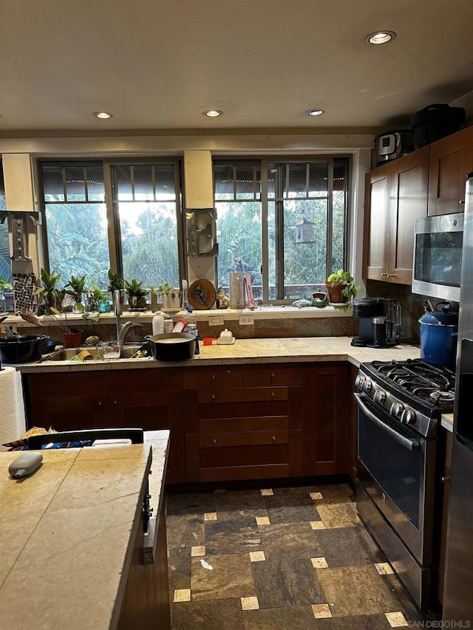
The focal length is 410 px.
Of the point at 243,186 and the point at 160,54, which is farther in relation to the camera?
the point at 243,186

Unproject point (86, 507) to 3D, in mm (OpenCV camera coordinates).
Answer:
(-270, 347, 732)

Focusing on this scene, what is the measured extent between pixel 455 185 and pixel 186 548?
7.68 feet

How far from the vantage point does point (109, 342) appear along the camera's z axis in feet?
9.84

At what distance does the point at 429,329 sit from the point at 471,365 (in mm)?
850

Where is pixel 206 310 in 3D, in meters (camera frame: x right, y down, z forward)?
(-0.23, -0.03, 3.18)

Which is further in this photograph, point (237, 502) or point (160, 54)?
point (237, 502)

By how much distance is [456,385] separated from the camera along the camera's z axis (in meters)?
1.46

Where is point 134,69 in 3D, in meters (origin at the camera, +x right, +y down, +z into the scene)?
(-0.51, -1.22, 2.02)

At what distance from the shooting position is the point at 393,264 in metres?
2.67

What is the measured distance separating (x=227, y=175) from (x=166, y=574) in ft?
9.00

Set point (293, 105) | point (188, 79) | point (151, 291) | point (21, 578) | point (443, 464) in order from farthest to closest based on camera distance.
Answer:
1. point (151, 291)
2. point (293, 105)
3. point (188, 79)
4. point (443, 464)
5. point (21, 578)

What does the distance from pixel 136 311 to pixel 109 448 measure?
2270mm

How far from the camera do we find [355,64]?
202 cm

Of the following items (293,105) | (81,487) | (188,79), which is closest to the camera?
(81,487)

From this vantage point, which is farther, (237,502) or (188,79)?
(237,502)

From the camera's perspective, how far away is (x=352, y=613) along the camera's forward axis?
1.75 meters

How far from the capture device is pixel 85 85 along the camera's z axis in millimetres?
2180

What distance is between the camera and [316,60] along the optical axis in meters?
1.97

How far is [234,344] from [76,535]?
7.66 ft

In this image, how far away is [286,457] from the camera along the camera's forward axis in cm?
269

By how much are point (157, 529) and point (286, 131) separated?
283 cm

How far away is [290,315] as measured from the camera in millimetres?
3174
